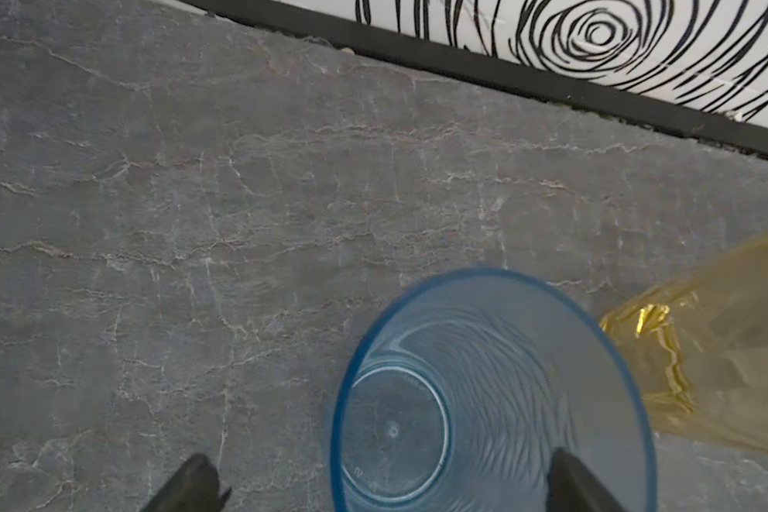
Prompt: Is the gap between the fingertips and the frosted tumbler located at (763, 335) smaller than 80 millimeters? Write 1 for yes and 0 for no.
Response: 0

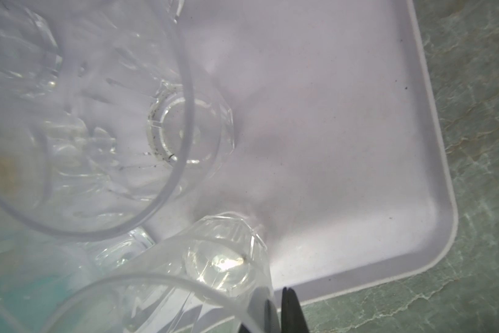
Prompt: Is the gap between the fingertips and the tray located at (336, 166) smaller than 40 millimeters? Write 1 for yes and 0 for no.
Response: 0

